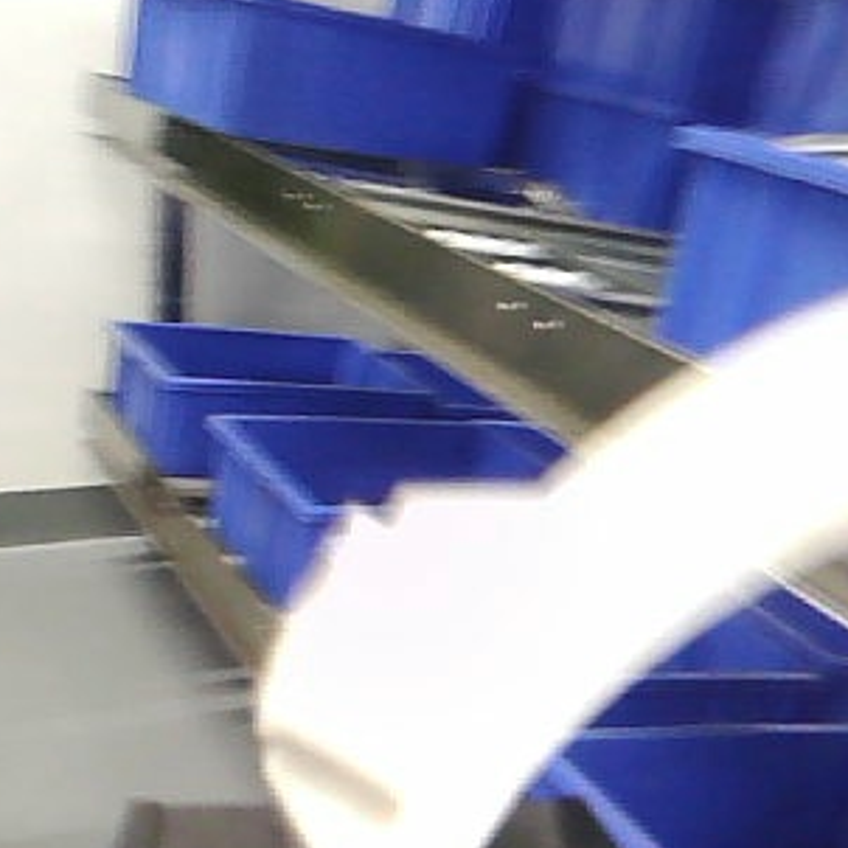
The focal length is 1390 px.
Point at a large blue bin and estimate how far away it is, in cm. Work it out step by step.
Position in the image: (242, 60)
Endpoints: (299, 143), (329, 9)
Size in the image = sqrt((329 - 299)**2 + (143 - 9)**2) = 137 px
Real size ~ 14.9 cm
Distance from the camera = focal length * real size / size in the image = 1390 * 14.9 / 137 = 151.2 cm
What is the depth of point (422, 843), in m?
0.09
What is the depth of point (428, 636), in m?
0.09
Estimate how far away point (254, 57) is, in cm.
162.0
